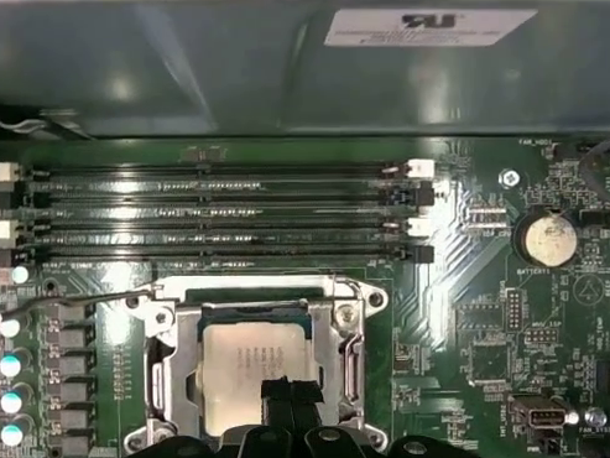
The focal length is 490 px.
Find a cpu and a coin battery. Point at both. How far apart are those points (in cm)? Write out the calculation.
Cpu: pixel (248, 358), depth: about 18.5 cm
Coin battery: pixel (546, 237), depth: about 18.7 cm
Gap across the image: about 12.3 cm
Depth gap = 18.7 - 18.5 = 0.2 cm
Straight-line distance = sqrt(gap across the image^2 + depth gap^2) = sqrt(12.3^2 + 0.2^2) = 12.3 cm
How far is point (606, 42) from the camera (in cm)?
8.8
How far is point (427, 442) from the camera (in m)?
0.109
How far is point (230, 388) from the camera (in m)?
0.185
